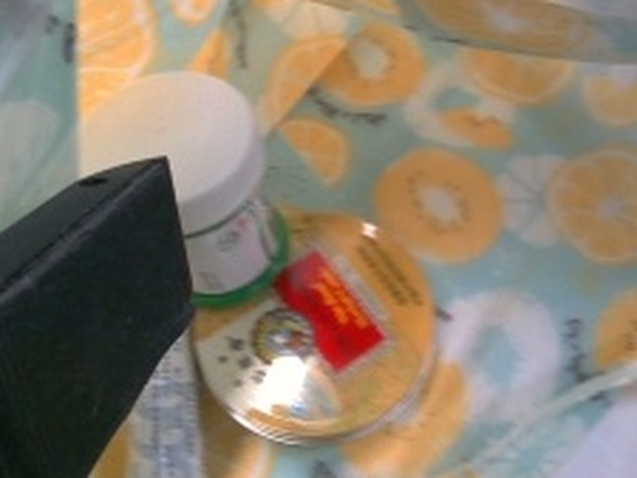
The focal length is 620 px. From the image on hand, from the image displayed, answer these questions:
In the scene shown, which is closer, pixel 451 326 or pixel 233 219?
pixel 233 219

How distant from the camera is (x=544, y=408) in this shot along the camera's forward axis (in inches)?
7.43

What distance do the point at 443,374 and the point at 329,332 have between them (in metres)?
0.043

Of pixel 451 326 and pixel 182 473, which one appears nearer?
pixel 182 473

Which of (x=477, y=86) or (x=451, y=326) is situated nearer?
(x=451, y=326)

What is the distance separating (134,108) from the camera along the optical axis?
15.5 centimetres

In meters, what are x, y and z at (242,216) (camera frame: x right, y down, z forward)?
(-0.018, -0.005, 0.155)

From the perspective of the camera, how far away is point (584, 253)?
211mm

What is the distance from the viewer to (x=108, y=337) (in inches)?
2.93

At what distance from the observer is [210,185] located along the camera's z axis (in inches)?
5.57

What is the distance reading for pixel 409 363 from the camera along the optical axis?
177 mm

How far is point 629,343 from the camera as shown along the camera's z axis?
19.5 centimetres

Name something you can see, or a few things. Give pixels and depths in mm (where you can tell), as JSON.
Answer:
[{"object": "orange-print bag", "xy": [621, 202], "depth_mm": 217}, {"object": "jar", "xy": [176, 165]}]

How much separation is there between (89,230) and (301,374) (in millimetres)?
114

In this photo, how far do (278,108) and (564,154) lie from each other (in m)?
0.114

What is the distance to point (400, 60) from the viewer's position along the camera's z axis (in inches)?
10.12

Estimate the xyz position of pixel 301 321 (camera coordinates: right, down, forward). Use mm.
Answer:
(-4, 24, 184)

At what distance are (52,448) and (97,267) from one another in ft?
0.062
